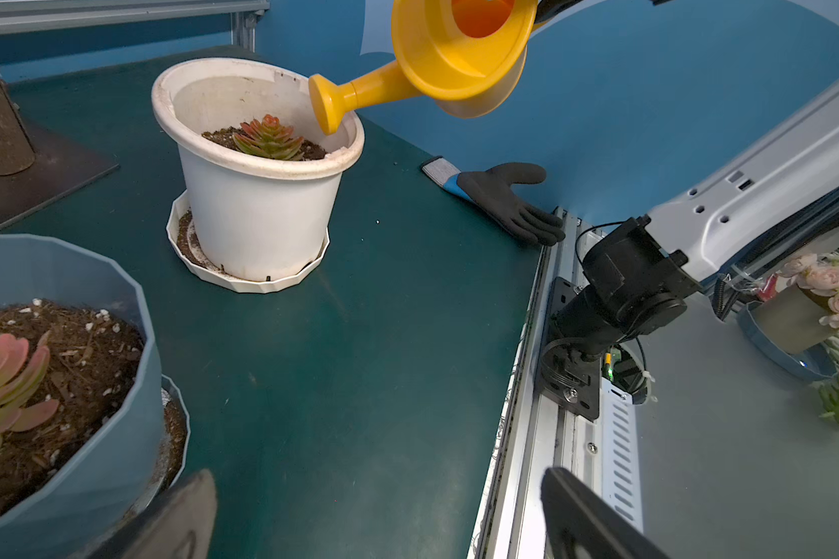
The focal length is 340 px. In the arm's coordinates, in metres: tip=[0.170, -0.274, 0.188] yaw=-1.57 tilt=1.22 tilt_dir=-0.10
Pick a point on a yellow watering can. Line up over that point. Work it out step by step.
Yellow watering can: at (456, 60)
Spot straight below the gripper: (306, 555)
Offset right in the picture ~ 0.040 m
Offset up in the picture ~ 0.223 m
Picture right, in the arm's axes = (cos(yaw), sin(yaw)) = (cos(-1.57), sin(-1.57)) = (0.001, -1.000)
Picture up, in the arm's axes = (-sin(yaw), cos(yaw)) = (1.000, 0.001)
Move = offset right * picture right + offset up * picture up = 0.040 * (0.001, -1.000) + 0.223 * (1.000, 0.001) = (0.223, -0.040) m
Target = tip + move = (0.170, -0.274) + (0.223, -0.040) = (0.393, -0.314) m
Length of the move = sqrt(0.223**2 + (-0.040)**2) = 0.227 m
Lined up before the move (within 0.02 m)? 0.227 >= 0.02, so no
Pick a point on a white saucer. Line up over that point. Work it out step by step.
White saucer: at (241, 285)
Spot straight below the gripper: (306, 555)
Offset right in the picture ~ -0.090 m
Offset up in the picture ~ 0.189 m
Picture right, in the arm's axes = (cos(yaw), sin(yaw)) = (cos(-1.57), sin(-1.57)) = (0.001, -1.000)
Picture up, in the arm's axes = (-sin(yaw), cos(yaw)) = (1.000, 0.001)
Move = offset right * picture right + offset up * picture up = -0.090 * (0.001, -1.000) + 0.189 * (1.000, 0.001) = (0.189, 0.090) m
Target = tip + move = (0.170, -0.274) + (0.189, 0.090) = (0.359, -0.184) m
Length of the move = sqrt(0.189**2 + 0.090**2) = 0.209 m
Lined up before the move (within 0.02 m)? 0.209 >= 0.02, so no
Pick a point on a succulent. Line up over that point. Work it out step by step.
Succulent: at (268, 138)
Spot straight below the gripper: (306, 555)
Offset right in the picture ~ -0.082 m
Offset up in the picture ~ 0.254 m
Picture right, in the arm's axes = (cos(yaw), sin(yaw)) = (cos(-1.57), sin(-1.57)) = (0.001, -1.000)
Picture up, in the arm's axes = (-sin(yaw), cos(yaw)) = (1.000, 0.001)
Move = offset right * picture right + offset up * picture up = -0.082 * (0.001, -1.000) + 0.254 * (1.000, 0.001) = (0.254, 0.082) m
Target = tip + move = (0.170, -0.274) + (0.254, 0.082) = (0.424, -0.192) m
Length of the move = sqrt(0.254**2 + 0.082**2) = 0.267 m
Lined up before the move (within 0.02 m)? 0.267 >= 0.02, so no
